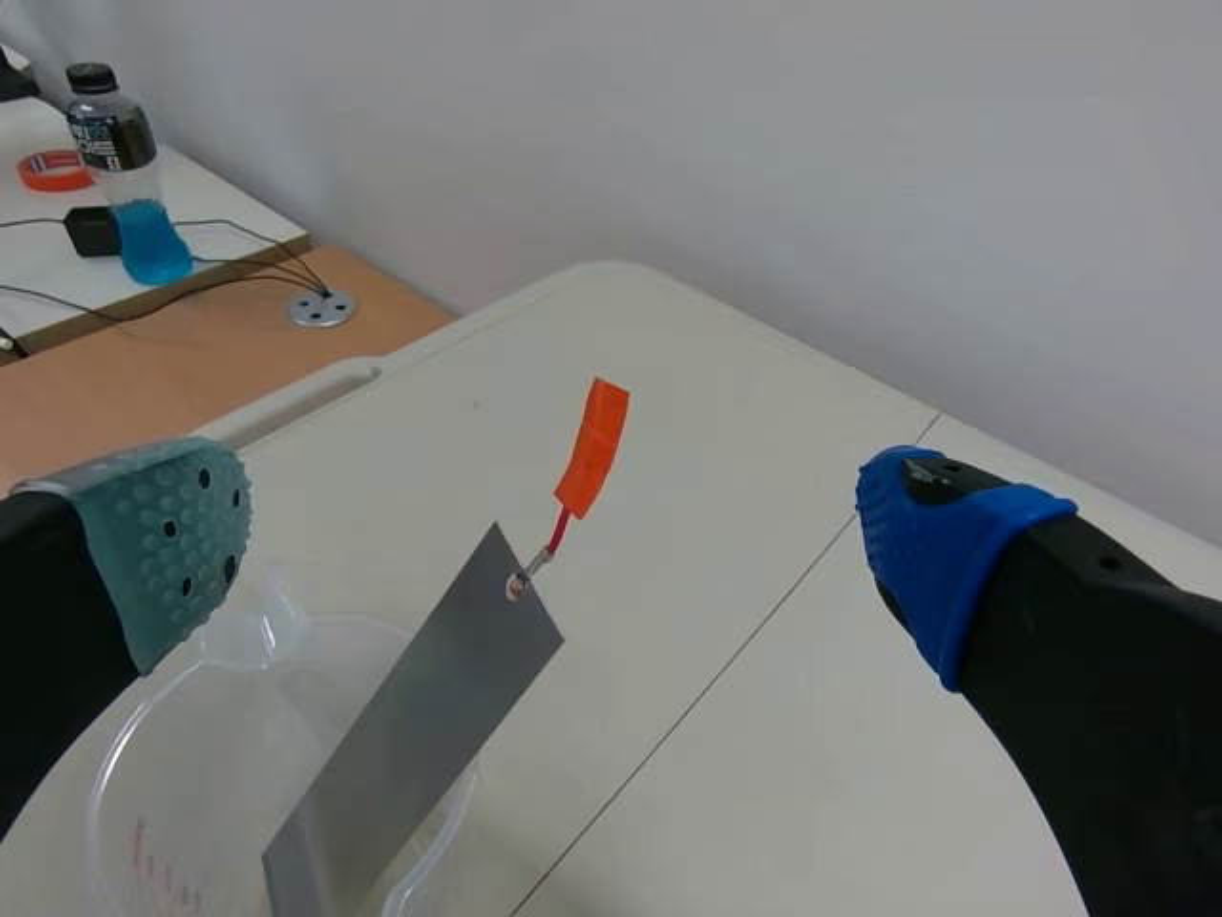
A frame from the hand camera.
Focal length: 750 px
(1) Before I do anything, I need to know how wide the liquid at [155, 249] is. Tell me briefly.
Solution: The width across the liquid at [155, 249] works out to 6 centimeters.
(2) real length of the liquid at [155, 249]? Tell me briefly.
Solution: In the real world, the longest dimension of the liquid at [155, 249] is about 9 centimeters.
